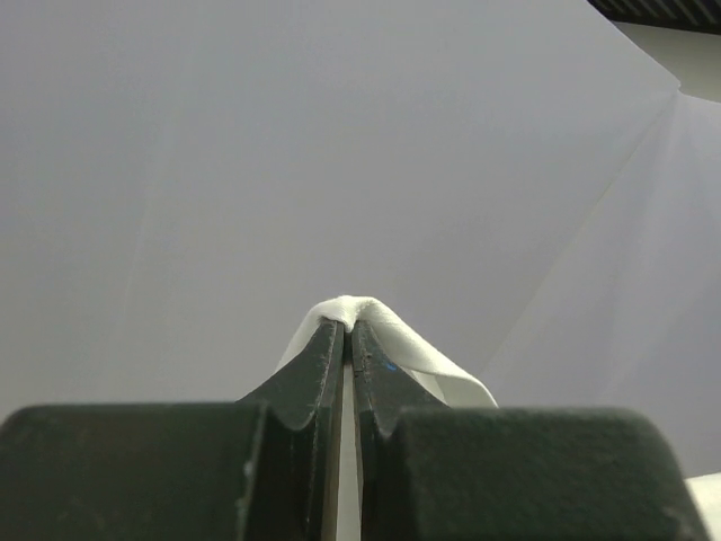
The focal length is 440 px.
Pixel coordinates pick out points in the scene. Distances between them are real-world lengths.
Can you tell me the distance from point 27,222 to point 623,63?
36.97 inches

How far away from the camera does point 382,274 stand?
0.79 meters

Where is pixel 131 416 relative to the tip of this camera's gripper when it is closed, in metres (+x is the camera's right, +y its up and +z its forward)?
(-0.015, 0.007, -0.116)

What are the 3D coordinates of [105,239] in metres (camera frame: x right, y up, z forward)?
(-0.314, 0.045, 0.560)

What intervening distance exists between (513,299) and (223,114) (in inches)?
28.73

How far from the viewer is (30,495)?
0.097 ft

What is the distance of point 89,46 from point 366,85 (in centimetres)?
32.7

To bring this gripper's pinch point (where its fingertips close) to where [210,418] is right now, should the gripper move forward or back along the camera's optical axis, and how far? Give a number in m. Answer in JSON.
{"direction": "back", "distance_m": 0.116}

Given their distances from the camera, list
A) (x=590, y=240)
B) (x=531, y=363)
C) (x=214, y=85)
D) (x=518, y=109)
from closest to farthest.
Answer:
(x=214, y=85), (x=518, y=109), (x=590, y=240), (x=531, y=363)

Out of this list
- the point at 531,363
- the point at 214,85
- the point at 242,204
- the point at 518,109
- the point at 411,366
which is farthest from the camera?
the point at 531,363

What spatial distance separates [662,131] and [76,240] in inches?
38.69

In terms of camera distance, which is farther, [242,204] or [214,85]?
[242,204]

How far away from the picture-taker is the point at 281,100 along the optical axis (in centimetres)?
56.2

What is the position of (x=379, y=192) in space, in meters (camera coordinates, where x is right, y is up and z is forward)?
(0.043, 0.129, 0.695)

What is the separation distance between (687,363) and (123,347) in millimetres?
917

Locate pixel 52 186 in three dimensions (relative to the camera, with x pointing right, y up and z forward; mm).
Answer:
(-345, 102, 504)

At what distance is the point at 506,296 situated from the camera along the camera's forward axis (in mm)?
973

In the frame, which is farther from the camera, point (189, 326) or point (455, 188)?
point (455, 188)

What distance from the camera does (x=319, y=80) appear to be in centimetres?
56.9

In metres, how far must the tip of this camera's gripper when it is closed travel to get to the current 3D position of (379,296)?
0.67

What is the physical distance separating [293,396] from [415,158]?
64.9 cm

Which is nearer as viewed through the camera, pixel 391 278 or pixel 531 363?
pixel 391 278

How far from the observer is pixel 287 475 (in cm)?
4.3

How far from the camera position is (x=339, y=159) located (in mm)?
637

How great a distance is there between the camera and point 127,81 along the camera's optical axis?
482 mm

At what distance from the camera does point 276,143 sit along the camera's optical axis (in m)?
0.59

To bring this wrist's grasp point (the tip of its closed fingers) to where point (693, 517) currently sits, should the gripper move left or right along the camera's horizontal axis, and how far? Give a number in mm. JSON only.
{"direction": "right", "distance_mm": 24}
